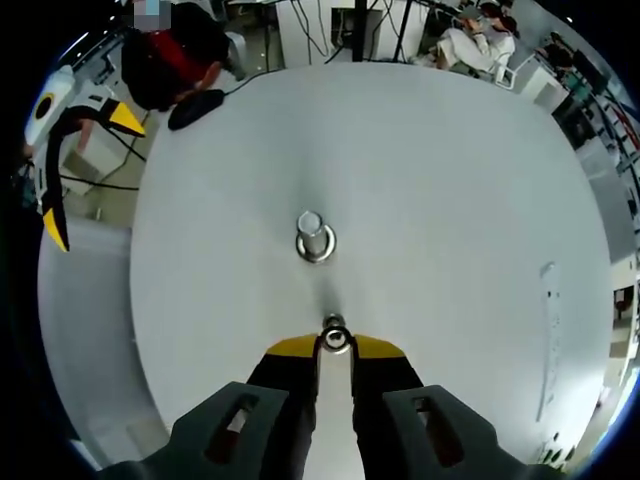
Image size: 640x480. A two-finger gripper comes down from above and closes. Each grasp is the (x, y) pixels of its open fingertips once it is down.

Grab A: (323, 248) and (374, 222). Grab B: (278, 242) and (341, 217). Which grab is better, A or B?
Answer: B

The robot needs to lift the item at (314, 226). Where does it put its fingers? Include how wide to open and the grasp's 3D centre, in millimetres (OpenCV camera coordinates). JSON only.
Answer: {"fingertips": [[307, 206], [323, 269]], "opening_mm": 53, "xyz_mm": [-10, -6, 164]}

